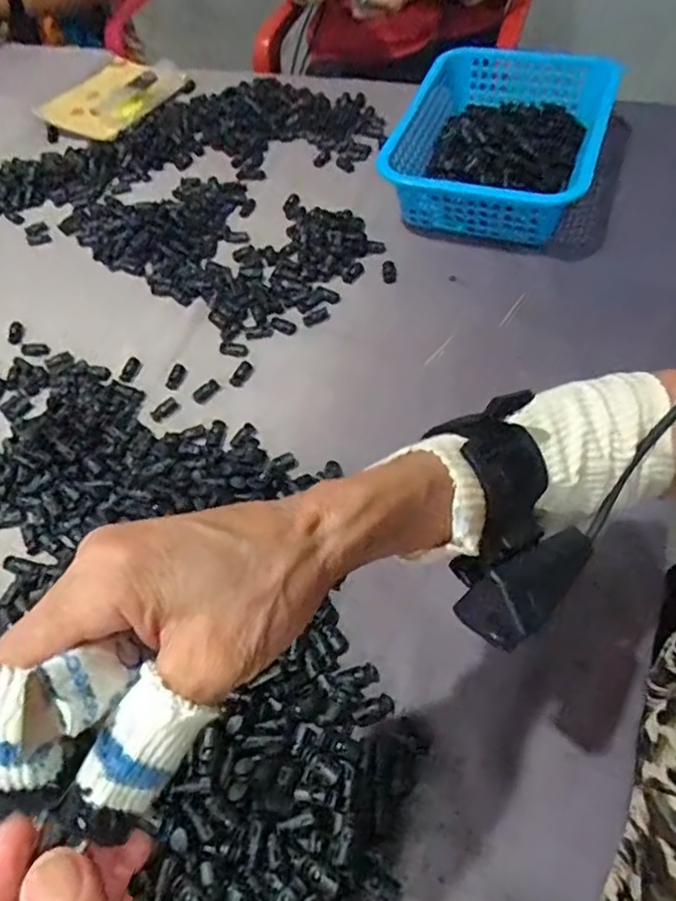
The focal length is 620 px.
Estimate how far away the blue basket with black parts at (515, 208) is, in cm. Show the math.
Opposite edges: (380, 151), (601, 149)
Real size ~ 26.3 cm
Apparent size = sqrt((601 - 380)**2 + (151 - 149)**2) = 221 px
Distance from the camera = focal length * real size / apparent size = 620 * 26.3 / 221 = 73.8 cm
